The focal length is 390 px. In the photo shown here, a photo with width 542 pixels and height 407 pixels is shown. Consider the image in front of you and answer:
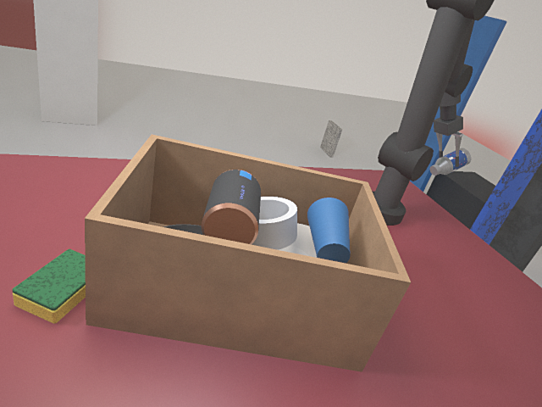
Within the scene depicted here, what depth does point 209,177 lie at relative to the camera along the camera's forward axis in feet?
2.221

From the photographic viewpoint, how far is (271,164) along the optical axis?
66.3 centimetres

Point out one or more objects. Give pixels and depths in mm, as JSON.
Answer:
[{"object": "bottle", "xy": [450, 162], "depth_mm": 1132}, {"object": "sponge", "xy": [53, 287], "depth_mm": 512}, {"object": "cup", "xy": [330, 229], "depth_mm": 564}, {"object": "can", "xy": [233, 208], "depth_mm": 486}]

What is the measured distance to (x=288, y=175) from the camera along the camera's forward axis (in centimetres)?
67.3

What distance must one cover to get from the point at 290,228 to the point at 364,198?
143mm

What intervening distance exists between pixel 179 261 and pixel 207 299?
0.215 ft

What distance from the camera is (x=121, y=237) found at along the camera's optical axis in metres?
0.439

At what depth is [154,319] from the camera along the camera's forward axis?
503 millimetres

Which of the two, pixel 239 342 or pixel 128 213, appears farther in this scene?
pixel 128 213

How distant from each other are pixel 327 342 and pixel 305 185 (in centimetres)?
27.1

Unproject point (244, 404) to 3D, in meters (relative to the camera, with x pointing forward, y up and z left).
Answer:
(0.468, -0.241, 0.032)

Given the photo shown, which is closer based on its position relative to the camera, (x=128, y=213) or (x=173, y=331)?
(x=173, y=331)

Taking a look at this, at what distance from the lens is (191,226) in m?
0.636

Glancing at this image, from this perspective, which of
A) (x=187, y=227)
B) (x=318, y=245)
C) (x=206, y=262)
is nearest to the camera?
(x=206, y=262)

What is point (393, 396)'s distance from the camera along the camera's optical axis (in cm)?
52.7

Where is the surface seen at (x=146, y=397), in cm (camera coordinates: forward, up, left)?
(44.9, -22.2, 14.3)

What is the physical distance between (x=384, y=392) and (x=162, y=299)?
0.323 metres

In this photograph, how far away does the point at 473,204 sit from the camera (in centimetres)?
263.6
